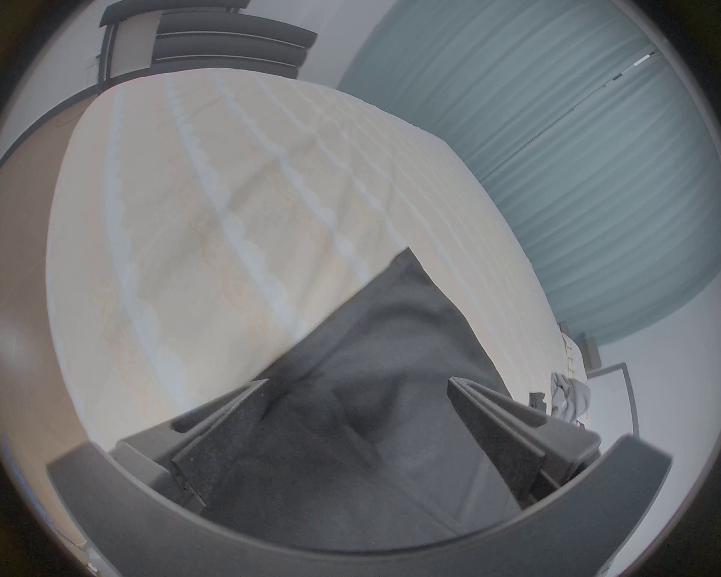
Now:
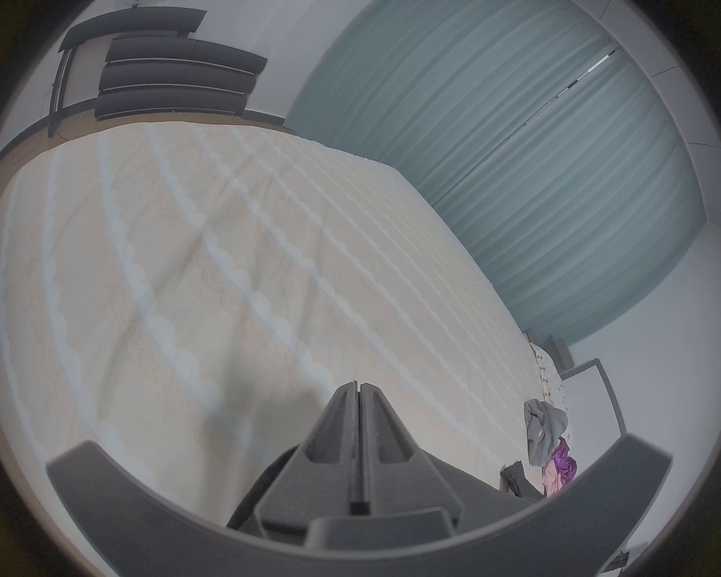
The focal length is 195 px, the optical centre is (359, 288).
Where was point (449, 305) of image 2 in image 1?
[490, 251]
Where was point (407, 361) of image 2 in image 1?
[458, 265]
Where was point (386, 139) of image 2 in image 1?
[437, 114]
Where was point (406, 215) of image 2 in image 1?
[455, 176]
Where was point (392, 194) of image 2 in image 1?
[443, 158]
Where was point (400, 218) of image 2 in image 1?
[450, 176]
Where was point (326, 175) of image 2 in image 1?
[390, 129]
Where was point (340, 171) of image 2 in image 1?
[400, 130]
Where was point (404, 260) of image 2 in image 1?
[454, 203]
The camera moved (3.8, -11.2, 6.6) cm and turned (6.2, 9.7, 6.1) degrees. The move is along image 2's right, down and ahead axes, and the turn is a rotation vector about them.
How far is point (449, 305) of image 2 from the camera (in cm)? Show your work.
In image 1: (490, 251)
Lens distortion: too large to triangulate
Estimated depth ~ 41.8 cm
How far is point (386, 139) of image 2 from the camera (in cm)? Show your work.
In image 1: (437, 114)
Lens distortion: too large to triangulate
Estimated depth ~ 124.0 cm
